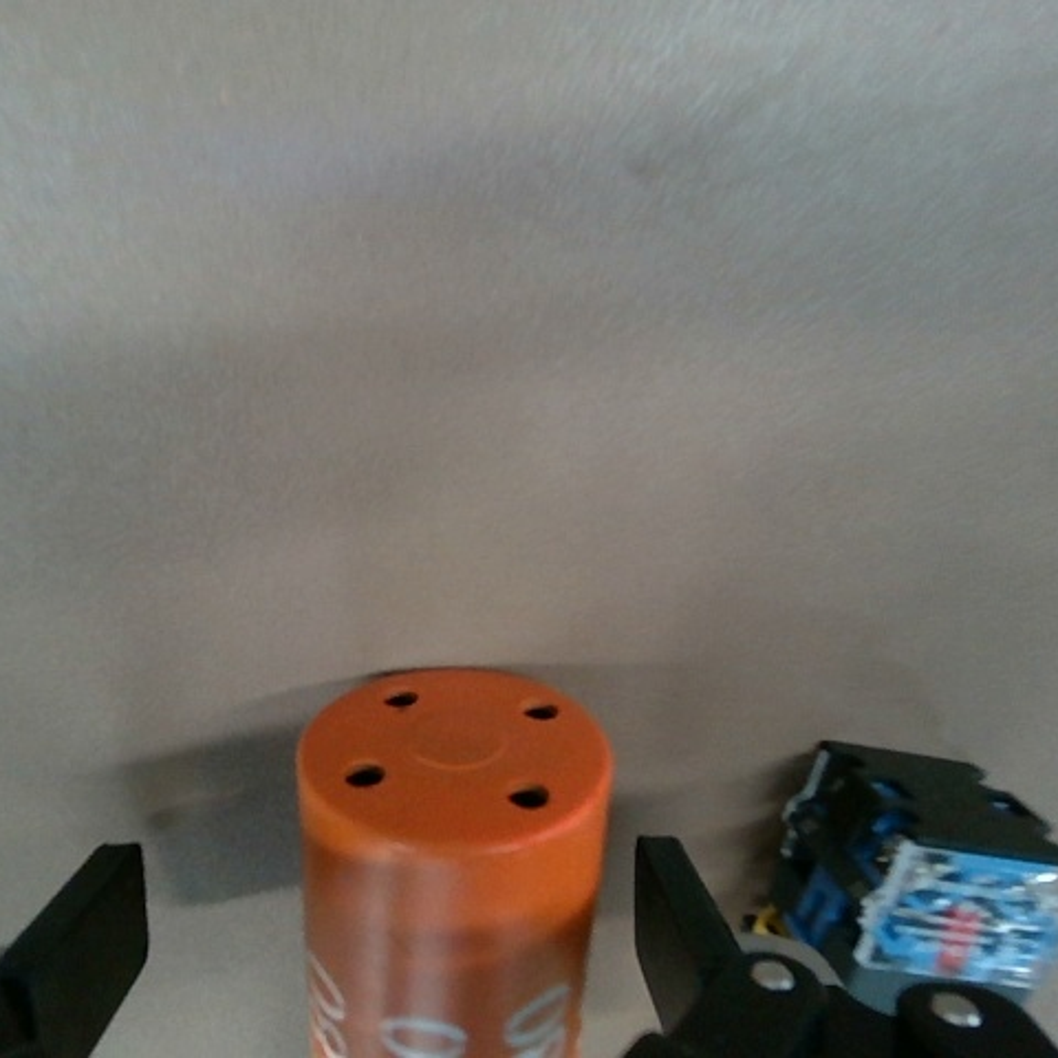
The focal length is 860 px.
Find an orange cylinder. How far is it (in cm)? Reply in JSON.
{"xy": [455, 829], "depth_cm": 11.1}
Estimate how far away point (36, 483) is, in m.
0.128
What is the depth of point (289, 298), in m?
0.121
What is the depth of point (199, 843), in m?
0.153
